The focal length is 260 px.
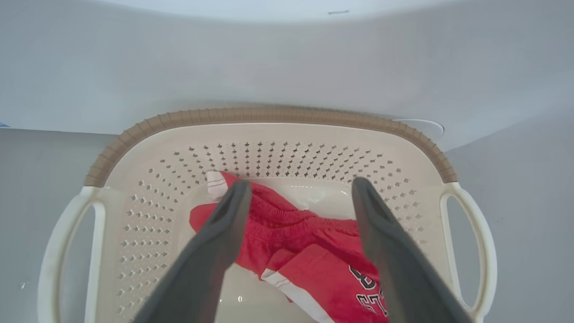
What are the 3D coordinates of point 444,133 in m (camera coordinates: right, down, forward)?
(0.176, -0.031, 0.278)

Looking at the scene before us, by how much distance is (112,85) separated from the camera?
18.6cm

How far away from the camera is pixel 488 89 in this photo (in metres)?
0.182

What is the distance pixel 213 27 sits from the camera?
0.443 ft

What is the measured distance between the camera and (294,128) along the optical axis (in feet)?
0.738

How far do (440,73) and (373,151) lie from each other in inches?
3.66

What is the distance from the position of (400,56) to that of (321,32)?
5.3 centimetres

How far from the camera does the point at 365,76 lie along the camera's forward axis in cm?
17.3

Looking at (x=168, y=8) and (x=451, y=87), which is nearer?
(x=168, y=8)

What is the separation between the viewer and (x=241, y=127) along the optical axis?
0.221 metres

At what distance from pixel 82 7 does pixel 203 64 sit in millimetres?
64

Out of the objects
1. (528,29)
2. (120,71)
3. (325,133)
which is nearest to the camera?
(528,29)

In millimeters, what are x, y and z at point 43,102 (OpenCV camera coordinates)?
(-204, -49, 216)

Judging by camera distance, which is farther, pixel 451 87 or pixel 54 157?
pixel 54 157

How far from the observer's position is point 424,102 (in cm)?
20.8

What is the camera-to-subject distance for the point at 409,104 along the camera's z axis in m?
0.212

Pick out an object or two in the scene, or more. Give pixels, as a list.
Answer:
- cream basket [130, 214]

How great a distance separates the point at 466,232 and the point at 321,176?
263mm
